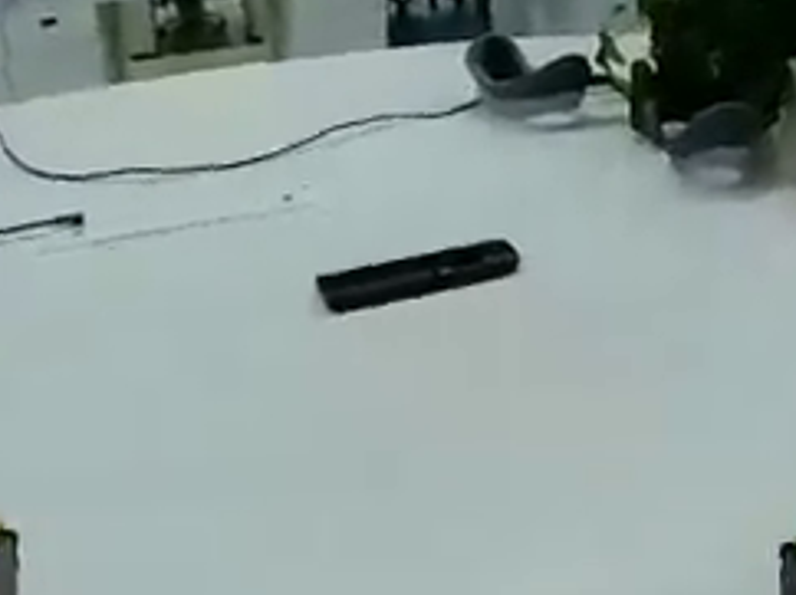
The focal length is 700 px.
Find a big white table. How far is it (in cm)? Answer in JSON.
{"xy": [310, 504], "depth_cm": 31.7}
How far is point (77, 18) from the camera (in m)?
2.272
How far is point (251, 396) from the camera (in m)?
0.394
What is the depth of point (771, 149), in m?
0.689
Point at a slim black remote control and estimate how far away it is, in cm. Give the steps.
Location: (419, 281)
Endpoints: (322, 296), (518, 254)
Size in pixels = √((518 - 322)² + (296 - 254)²) = 200 px
Real size ≈ 15.1 cm
Depth = focal length · real size / size in pixels = 700 · 15.1 / 200 = 52.9 cm
